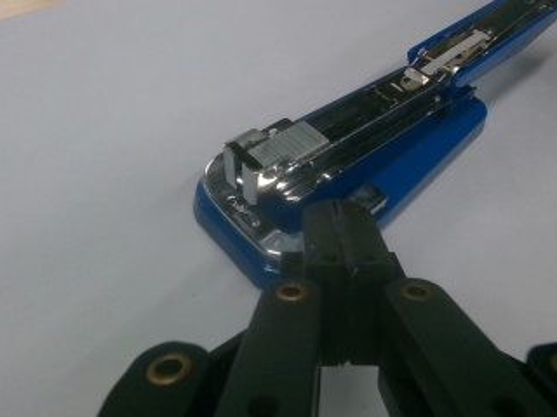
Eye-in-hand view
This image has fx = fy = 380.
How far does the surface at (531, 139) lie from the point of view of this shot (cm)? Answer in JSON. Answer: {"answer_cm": 17.1}
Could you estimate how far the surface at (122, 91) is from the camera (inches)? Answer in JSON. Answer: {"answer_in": 7.1}
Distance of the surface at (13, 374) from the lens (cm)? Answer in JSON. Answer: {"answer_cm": 10.7}
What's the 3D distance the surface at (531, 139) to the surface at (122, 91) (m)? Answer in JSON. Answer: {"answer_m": 0.193}
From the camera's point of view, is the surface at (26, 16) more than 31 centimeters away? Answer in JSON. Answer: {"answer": false}
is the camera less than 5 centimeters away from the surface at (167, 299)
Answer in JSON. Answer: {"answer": false}
